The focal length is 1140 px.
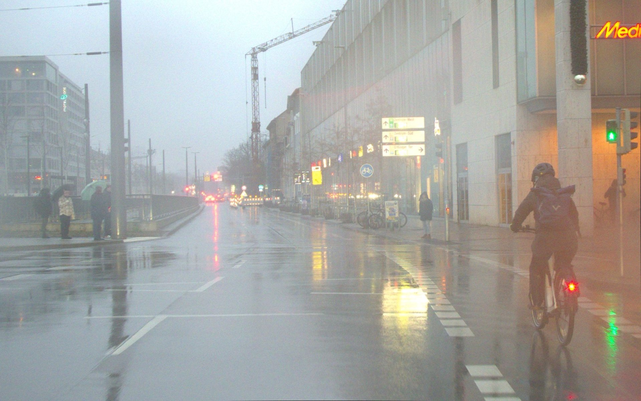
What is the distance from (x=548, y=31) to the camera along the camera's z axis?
38982 mm

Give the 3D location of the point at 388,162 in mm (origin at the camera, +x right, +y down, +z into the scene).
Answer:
(3210, -1515, 52235)

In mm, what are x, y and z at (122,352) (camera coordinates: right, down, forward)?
(-1754, 1381, 10241)

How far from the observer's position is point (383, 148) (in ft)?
155

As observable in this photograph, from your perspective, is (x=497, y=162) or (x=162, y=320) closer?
(x=162, y=320)

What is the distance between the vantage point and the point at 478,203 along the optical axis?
163 feet

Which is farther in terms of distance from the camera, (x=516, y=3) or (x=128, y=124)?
(x=516, y=3)

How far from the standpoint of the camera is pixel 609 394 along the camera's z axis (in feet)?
32.4

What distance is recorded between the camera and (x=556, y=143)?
136ft

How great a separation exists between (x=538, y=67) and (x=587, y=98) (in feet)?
36.3

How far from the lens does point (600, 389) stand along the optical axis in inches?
394

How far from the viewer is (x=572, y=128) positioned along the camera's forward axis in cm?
3602

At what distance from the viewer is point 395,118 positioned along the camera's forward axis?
4732 centimetres

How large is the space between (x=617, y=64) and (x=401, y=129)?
10.8 m

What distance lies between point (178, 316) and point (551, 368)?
4629mm

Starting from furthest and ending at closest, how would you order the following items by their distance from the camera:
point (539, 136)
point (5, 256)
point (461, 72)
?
point (461, 72), point (539, 136), point (5, 256)

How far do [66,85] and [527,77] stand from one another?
18362mm

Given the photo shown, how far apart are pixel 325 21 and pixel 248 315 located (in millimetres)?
34888

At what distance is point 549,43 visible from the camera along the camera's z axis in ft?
128

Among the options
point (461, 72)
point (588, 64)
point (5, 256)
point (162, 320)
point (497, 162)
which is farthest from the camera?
point (461, 72)

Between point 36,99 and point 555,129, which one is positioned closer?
point 36,99

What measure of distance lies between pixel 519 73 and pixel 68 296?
1998cm

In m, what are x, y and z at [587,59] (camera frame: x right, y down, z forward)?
(8.31, -4.19, 35.38)
